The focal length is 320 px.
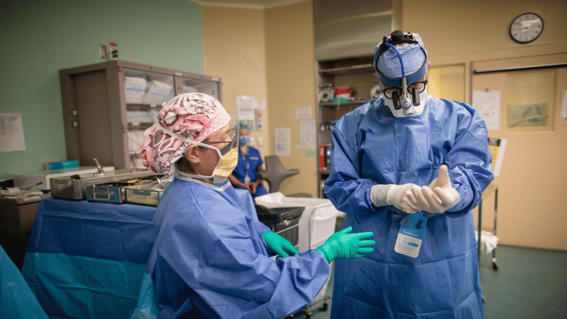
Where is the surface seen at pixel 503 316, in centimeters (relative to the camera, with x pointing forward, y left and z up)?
(234, -163, -117)

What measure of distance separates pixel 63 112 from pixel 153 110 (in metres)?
0.83

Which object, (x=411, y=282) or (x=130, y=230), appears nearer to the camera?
(x=411, y=282)

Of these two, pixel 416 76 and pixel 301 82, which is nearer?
pixel 416 76

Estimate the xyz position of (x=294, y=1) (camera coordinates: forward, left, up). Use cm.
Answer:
(453, -16, 226)

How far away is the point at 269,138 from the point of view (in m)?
4.98

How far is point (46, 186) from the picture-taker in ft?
8.36

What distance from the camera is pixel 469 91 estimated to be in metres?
3.70

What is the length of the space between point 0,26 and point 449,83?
4.56m

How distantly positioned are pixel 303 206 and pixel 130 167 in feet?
6.37

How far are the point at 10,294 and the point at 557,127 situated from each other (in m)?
4.69

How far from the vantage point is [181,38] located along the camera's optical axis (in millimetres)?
4324

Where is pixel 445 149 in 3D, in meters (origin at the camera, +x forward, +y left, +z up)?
(1.25, -0.65, 0.04)

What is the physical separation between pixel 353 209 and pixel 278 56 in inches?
155

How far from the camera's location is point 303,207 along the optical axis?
220cm

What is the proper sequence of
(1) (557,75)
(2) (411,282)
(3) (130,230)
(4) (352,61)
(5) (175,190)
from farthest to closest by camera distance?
(4) (352,61) > (1) (557,75) > (3) (130,230) > (2) (411,282) > (5) (175,190)

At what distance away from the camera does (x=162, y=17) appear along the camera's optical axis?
4.08 metres

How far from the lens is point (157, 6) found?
402cm

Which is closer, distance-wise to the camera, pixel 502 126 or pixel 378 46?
pixel 378 46

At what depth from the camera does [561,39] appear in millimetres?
3293

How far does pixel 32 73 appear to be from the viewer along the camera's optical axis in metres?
2.89

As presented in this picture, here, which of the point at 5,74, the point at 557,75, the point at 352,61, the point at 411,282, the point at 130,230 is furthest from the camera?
the point at 352,61

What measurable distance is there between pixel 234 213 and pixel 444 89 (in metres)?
3.73
